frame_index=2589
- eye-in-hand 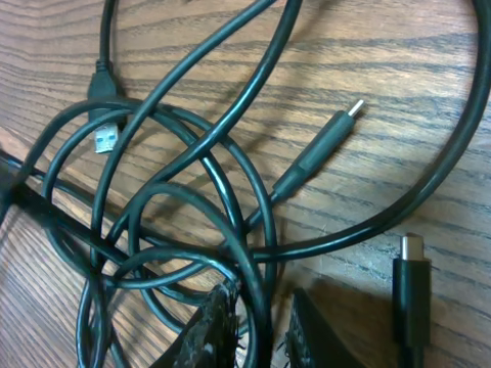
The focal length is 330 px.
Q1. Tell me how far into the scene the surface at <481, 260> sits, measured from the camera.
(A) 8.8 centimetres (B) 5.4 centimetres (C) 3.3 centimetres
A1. A

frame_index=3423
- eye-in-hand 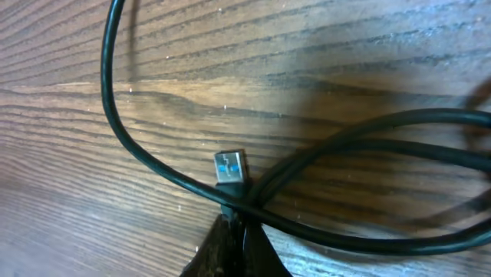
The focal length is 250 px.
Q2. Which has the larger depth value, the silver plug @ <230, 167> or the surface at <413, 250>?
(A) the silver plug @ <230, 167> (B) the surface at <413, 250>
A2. A

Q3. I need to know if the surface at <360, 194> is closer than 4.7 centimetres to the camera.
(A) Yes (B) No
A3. B

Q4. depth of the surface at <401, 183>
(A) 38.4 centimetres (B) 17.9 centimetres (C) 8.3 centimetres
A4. C

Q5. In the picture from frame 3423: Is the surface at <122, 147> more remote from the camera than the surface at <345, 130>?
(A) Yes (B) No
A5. A

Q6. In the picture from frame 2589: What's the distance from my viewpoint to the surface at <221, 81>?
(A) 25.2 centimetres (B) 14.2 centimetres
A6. B

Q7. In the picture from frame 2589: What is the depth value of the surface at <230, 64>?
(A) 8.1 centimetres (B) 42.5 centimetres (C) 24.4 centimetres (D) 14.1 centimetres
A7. D

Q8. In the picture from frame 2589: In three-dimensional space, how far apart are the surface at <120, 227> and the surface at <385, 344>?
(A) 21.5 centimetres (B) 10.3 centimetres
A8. B

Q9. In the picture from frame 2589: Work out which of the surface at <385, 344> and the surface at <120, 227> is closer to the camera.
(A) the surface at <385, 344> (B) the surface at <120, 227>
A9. A

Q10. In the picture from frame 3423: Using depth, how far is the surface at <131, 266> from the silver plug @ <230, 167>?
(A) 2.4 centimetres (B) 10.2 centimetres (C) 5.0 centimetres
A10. B

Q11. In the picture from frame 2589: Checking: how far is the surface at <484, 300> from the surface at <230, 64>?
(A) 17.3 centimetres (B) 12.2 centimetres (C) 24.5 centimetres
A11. B

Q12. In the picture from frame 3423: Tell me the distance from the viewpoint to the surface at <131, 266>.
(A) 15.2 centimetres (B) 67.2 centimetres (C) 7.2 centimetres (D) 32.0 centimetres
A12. A

